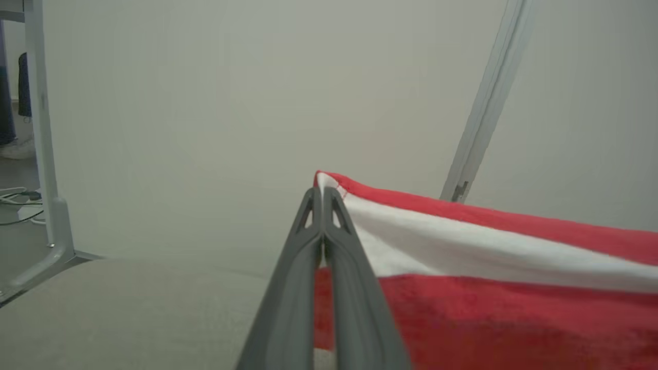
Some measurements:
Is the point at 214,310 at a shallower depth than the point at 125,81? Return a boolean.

true

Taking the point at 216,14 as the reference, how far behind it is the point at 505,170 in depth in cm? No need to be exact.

8 cm

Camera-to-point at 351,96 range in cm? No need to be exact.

53 cm

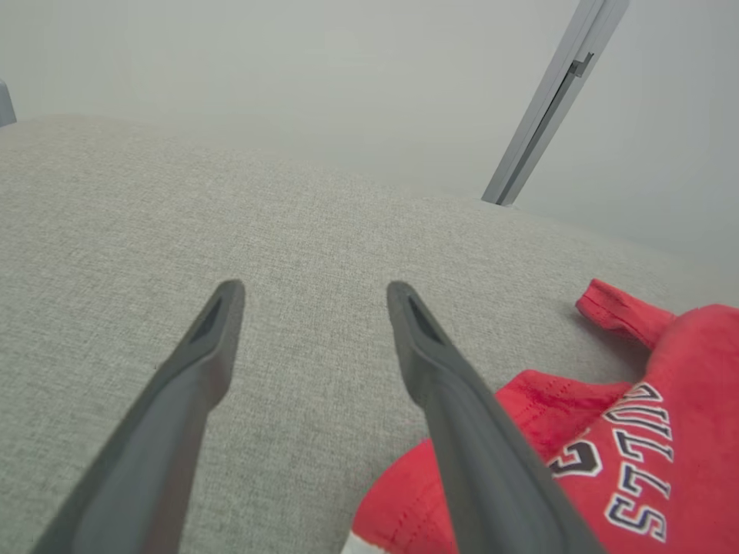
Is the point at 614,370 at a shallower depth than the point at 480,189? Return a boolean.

true

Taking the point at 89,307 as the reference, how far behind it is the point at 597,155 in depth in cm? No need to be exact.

49 cm

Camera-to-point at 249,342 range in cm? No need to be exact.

18 cm

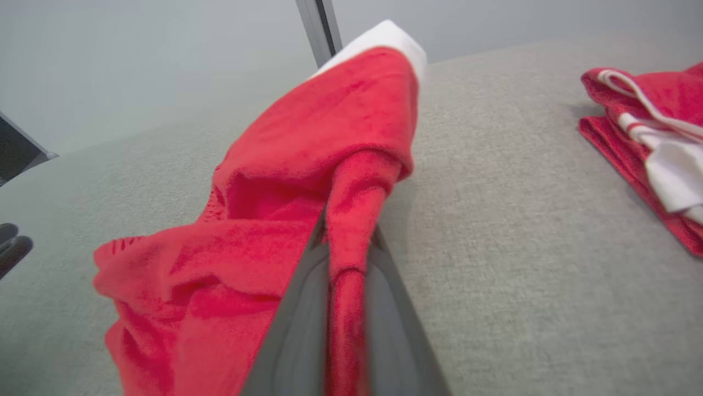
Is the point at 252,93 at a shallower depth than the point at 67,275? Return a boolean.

false

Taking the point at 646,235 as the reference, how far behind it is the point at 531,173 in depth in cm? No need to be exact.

4 cm

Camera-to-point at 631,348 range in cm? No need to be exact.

9 cm

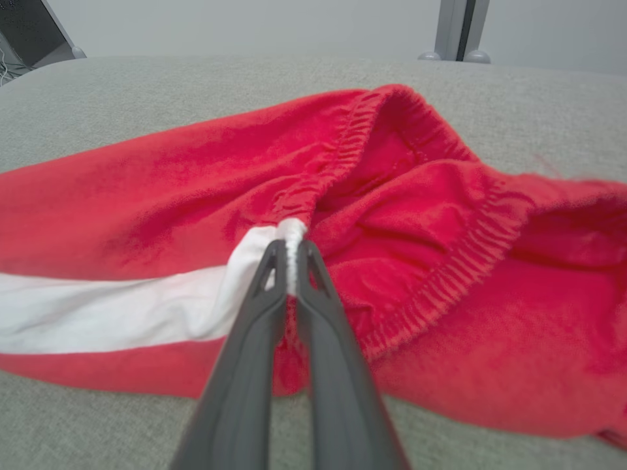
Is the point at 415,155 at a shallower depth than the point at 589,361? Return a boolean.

false

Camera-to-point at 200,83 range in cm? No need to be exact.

29 cm

